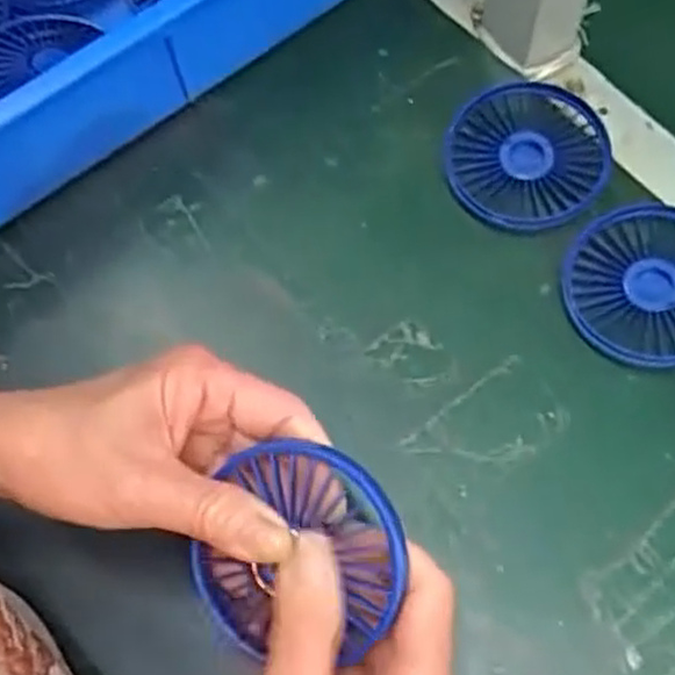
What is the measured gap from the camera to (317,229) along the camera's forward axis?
0.464m

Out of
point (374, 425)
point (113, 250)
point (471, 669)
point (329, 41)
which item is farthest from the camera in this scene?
point (329, 41)

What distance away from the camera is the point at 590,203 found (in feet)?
1.460

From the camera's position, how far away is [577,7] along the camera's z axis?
469 millimetres

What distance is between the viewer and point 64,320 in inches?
17.96

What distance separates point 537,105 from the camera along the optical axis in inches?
18.41

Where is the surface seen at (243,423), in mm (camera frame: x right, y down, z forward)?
(-37, 34, 327)

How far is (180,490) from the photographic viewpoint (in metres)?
0.308

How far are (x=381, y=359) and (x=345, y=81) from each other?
0.179 meters

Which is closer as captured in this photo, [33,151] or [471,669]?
[471,669]

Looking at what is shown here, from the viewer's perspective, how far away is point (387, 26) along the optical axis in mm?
518

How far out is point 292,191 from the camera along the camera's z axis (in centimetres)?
47.5

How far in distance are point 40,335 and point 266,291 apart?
0.409ft

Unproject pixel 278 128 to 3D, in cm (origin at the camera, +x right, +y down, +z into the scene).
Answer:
(-3.4, -12.1, 48.8)

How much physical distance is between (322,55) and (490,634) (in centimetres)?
34.4

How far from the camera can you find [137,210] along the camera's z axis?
47.7 cm

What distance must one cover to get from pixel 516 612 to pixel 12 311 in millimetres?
306

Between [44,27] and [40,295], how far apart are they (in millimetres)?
160

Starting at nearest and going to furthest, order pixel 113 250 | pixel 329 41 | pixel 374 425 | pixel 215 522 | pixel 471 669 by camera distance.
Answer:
pixel 215 522, pixel 471 669, pixel 374 425, pixel 113 250, pixel 329 41

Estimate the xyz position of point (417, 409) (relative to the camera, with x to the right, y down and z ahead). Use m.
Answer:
(0.040, 0.036, 0.418)

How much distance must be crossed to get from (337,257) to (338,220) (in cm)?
2.4

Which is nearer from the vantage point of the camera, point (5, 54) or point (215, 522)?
point (215, 522)

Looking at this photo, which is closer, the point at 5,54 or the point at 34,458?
the point at 34,458
